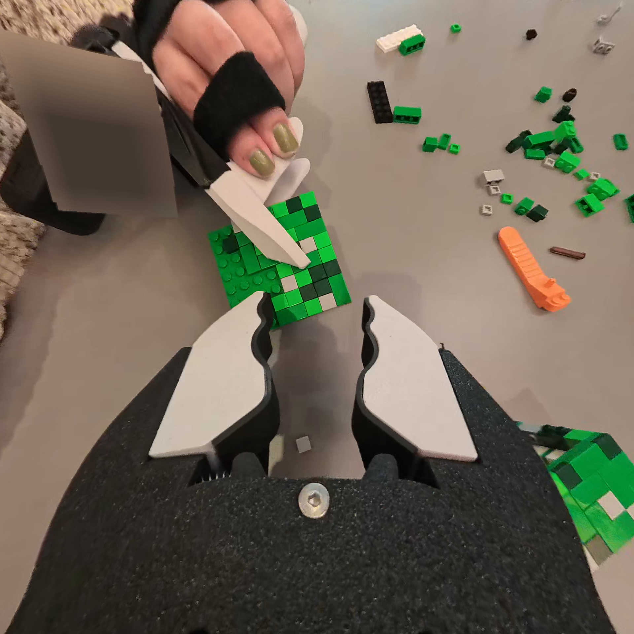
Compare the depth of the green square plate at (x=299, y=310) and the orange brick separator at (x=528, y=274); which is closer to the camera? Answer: The green square plate
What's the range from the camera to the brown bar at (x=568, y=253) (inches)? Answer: Roughly 8.2 in
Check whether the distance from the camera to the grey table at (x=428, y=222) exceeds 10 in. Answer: No
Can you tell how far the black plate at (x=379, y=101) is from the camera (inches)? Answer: Roughly 9.7 in
